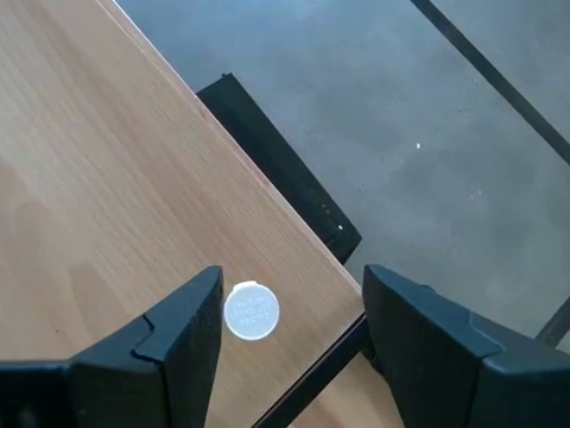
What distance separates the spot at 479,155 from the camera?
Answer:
Measured from the camera, the spot at 479,155 is 58.8 in away.
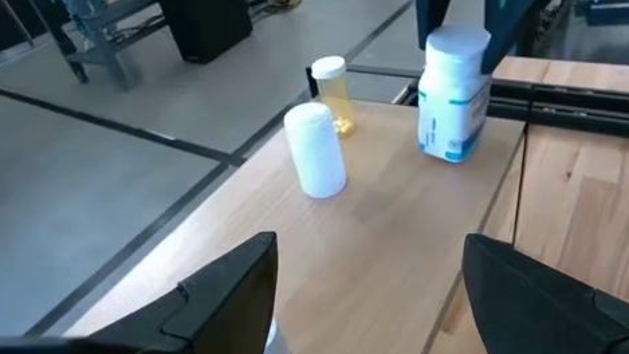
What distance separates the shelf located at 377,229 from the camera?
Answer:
Measured from the camera, the shelf located at 377,229 is 10.7 in away.
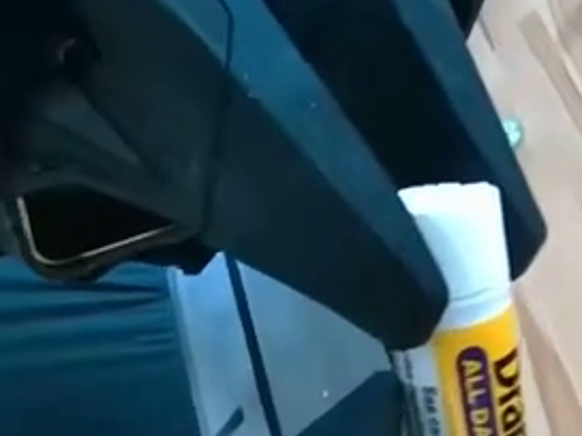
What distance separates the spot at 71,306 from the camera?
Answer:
Measured from the camera, the spot at 71,306 is 96.1 in away.
